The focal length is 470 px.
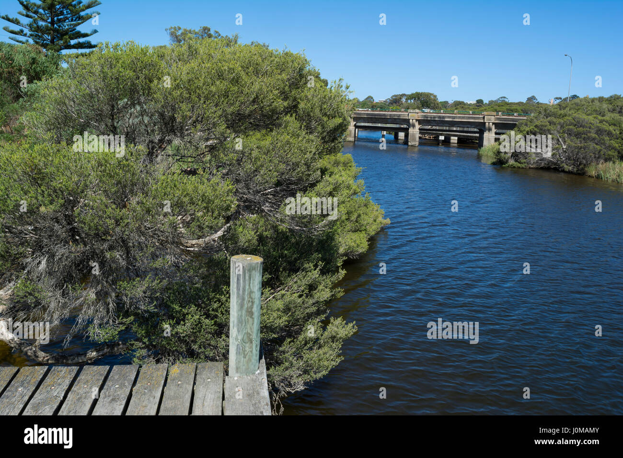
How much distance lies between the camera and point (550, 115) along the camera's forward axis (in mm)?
60031

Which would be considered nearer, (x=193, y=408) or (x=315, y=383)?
(x=193, y=408)

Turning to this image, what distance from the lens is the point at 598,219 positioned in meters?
34.0

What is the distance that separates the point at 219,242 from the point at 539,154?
184ft

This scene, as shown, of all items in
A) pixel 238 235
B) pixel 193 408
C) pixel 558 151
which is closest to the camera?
pixel 193 408

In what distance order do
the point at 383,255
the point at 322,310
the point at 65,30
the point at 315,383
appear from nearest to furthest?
the point at 315,383 → the point at 322,310 → the point at 383,255 → the point at 65,30

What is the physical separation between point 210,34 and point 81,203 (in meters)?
60.2

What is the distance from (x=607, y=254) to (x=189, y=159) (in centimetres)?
2474

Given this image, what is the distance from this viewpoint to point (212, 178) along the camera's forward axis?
10000 millimetres

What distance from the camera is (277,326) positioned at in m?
11.2

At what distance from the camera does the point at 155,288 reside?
9.66 meters

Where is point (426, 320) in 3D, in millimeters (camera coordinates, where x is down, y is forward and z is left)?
(3541, 18203, -4447)

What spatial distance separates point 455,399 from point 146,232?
9744 mm

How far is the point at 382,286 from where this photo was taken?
21453 millimetres

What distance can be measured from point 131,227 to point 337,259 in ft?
30.1

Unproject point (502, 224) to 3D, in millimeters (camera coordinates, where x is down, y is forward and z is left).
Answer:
(-320, 33188, -13434)

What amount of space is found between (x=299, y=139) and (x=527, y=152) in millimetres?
55993

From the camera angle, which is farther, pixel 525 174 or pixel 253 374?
pixel 525 174

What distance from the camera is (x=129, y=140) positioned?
1074 cm

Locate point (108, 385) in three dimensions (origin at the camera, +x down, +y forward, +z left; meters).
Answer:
(2.65, 7.98, 3.43)

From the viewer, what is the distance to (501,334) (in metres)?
17.1

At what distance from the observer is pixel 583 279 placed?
22.6 m

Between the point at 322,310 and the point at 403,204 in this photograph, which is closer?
the point at 322,310
